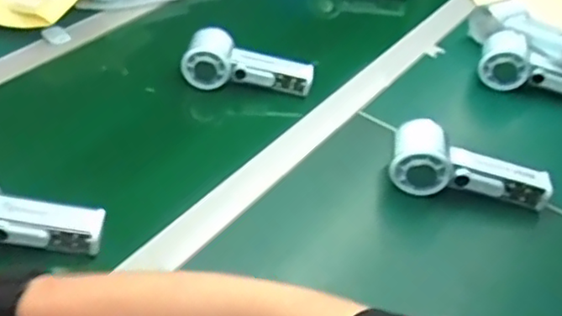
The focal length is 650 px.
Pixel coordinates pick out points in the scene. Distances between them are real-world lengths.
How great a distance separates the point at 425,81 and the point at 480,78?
86 mm

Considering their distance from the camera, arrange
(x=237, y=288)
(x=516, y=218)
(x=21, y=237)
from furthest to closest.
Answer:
(x=516, y=218)
(x=21, y=237)
(x=237, y=288)

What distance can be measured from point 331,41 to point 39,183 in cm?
59.3

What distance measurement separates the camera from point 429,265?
763 mm

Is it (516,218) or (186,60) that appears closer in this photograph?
(516,218)

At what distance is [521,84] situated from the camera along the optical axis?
845 millimetres

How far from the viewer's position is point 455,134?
1036 millimetres

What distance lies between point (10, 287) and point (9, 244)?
0.181m

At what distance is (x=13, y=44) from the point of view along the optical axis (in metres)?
0.845

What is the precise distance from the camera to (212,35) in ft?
2.545

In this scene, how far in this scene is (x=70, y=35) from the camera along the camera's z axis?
0.845m

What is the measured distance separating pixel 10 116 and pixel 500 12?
0.684m

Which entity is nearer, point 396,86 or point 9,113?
point 9,113

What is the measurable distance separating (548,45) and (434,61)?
0.143m

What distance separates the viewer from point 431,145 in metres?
0.680

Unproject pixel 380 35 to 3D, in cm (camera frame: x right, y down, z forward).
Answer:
(16.9, -20.9, 112.7)

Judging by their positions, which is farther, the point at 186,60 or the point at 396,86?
the point at 396,86

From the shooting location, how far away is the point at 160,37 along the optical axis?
970 mm

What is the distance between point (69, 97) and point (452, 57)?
0.512m

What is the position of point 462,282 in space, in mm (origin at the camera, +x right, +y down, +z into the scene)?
(204, 141, 773)

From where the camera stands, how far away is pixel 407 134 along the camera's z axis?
0.690 metres

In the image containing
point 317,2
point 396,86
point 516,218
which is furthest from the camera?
point 317,2

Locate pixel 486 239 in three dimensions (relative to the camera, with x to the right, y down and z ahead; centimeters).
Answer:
(21.5, 8.5, 71.8)
